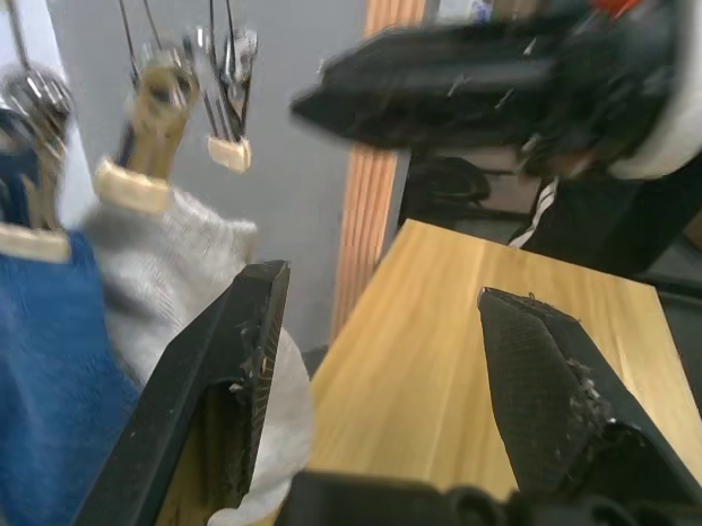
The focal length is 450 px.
**Question:** How far into the scene is the surface at (455, 357), counting from the camera? In inches, please.
**Answer:** 15.8

**Question:** How far apart, point to point, are the surface at (696, 429) and the surface at (414, 468)? In inches, please.
**Answer:** 8.6

**Question:** From the viewpoint of this shot, is the surface at (525, 449) under 1 in away?
**Answer:** No.

**Question:** depth of the surface at (696, 429) relative to the surface at (421, 75), how much more
In inches, please.
**Answer:** 8.7

**Question:** Depth of the surface at (259, 409) from the viewer? In inches, please.
**Answer:** 2.7

**Question:** Could you estimate how far the surface at (414, 468) is from the camera? In inches, please.
**Answer:** 12.2

**Question:** What's the distance to the surface at (384, 230) from the camera position? In inches, please.
**Answer:** 21.2

**Question:** How far off is the surface at (525, 449) from the surface at (384, 230)? In inches, please.
**Answer:** 18.4

